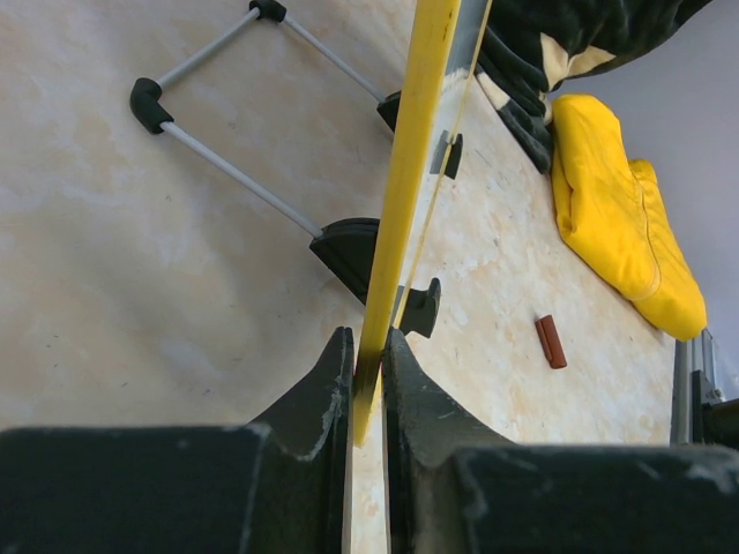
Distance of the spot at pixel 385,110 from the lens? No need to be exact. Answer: Estimated at 14 inches.
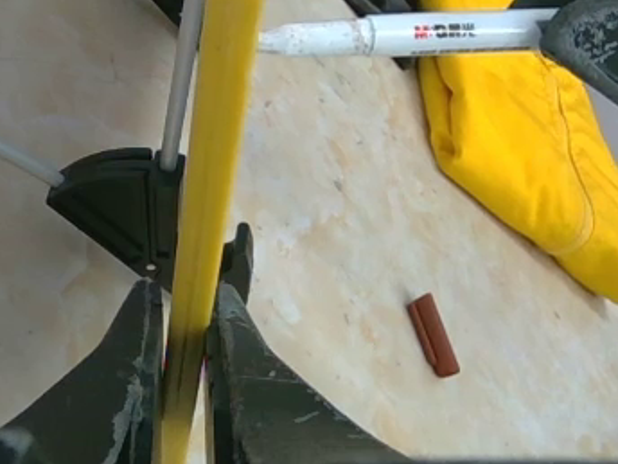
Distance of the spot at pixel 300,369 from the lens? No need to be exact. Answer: Estimated at 12 inches.
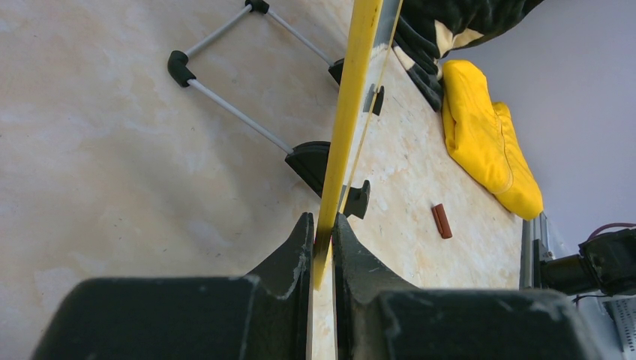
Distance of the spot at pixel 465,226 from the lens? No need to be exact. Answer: Estimated at 17 inches.
